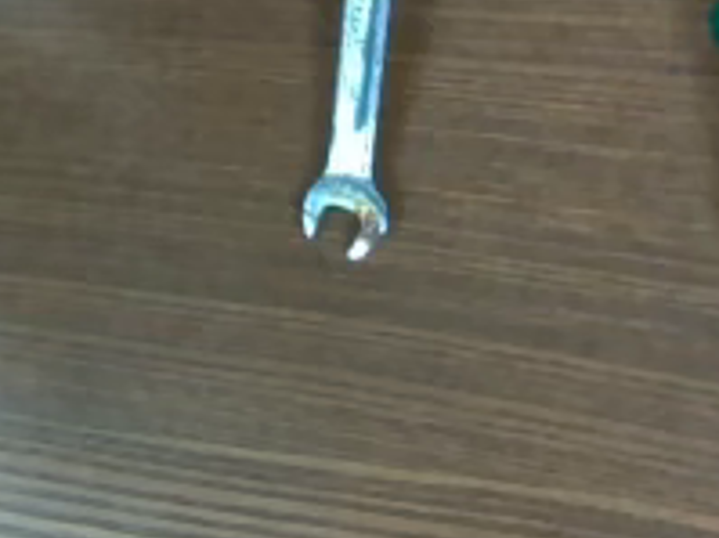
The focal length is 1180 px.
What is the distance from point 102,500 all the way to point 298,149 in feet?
0.332

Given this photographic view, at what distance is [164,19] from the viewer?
29.1cm

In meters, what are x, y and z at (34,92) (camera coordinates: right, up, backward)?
(-0.085, 0.046, -0.297)

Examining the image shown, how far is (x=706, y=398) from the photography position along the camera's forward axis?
0.269 meters

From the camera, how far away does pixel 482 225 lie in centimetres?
27.8

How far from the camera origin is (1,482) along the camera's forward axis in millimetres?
297

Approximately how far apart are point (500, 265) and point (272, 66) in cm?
7.3

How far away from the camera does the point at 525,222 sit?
27.6 centimetres

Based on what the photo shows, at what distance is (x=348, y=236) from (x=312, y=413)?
43 millimetres

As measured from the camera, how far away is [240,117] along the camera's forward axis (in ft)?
0.944

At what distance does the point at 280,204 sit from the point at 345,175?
0.068 ft

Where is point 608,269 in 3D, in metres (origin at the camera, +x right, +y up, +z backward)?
(0.054, 0.000, -0.273)

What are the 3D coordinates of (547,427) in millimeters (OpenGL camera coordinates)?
(41, -36, -275)

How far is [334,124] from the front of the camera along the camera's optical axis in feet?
0.930

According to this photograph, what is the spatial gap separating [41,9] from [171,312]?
3.41 inches

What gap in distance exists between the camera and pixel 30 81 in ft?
0.975

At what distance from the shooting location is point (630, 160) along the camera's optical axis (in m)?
0.273
